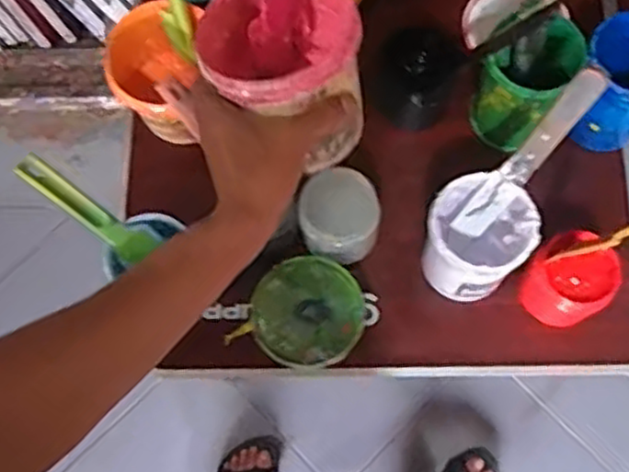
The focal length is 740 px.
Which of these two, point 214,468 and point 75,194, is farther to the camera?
point 214,468

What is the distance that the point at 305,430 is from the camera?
4.852ft

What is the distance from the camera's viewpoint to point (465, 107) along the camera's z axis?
0.855 m

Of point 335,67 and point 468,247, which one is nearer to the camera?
point 335,67

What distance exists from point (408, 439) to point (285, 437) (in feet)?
0.803

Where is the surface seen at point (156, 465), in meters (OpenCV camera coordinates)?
(-0.308, 0.447, 1.464)

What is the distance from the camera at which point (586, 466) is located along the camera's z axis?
54.38 inches

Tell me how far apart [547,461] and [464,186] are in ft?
2.917

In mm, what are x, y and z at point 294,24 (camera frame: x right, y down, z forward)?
(-17, -178, 612)

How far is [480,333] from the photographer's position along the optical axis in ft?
2.648

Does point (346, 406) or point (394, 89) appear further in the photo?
point (346, 406)

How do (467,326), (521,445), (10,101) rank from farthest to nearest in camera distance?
1. (10,101)
2. (521,445)
3. (467,326)

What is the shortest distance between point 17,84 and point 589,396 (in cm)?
135.0

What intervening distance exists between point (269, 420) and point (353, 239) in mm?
818

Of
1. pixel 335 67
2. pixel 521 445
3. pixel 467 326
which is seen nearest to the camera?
pixel 335 67

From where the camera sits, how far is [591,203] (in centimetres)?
86.5

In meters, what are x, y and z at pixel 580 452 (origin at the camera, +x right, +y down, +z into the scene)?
(0.502, 0.407, 1.388)

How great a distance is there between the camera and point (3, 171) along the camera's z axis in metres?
1.598

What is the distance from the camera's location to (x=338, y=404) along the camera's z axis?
1481mm

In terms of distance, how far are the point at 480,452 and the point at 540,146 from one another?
92.3 centimetres

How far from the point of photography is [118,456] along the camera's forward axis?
145.1 centimetres

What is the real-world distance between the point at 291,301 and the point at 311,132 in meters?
0.270

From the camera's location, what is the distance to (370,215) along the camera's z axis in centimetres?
75.0
